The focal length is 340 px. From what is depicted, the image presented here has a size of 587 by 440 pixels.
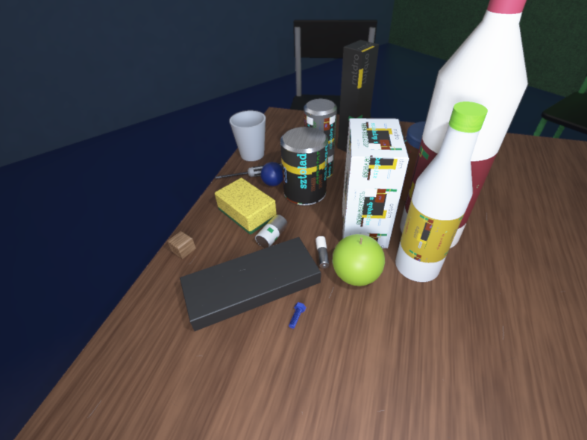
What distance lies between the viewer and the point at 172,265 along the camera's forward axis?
493mm

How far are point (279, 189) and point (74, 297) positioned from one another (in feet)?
4.75

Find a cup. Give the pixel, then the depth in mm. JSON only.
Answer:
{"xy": [249, 135], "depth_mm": 630}

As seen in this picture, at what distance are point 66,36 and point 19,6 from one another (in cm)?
25.9

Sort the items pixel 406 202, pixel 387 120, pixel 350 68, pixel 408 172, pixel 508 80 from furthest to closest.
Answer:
pixel 350 68
pixel 408 172
pixel 406 202
pixel 387 120
pixel 508 80

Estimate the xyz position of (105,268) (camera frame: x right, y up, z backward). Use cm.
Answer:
(-93.6, -24.0, -170.8)

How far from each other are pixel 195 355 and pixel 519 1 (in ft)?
1.58

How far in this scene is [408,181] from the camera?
541 millimetres

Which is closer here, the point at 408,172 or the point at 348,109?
the point at 408,172

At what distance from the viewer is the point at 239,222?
0.54m

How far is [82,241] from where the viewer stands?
184.8 cm

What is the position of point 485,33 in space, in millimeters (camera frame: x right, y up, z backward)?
(184, 179, -327)

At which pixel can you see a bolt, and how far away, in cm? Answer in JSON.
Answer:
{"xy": [297, 314], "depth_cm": 41.9}

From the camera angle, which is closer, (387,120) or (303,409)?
(303,409)

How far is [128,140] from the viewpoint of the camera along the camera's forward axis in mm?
2602

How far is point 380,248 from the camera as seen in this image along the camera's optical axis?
0.43 meters

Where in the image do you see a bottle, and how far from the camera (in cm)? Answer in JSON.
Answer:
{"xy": [441, 197], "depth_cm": 36.2}

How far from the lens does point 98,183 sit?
2218mm

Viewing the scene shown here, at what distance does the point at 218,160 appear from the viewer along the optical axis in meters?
2.36

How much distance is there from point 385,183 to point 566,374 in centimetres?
28.2

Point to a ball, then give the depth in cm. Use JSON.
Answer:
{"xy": [271, 174], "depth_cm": 58.7}
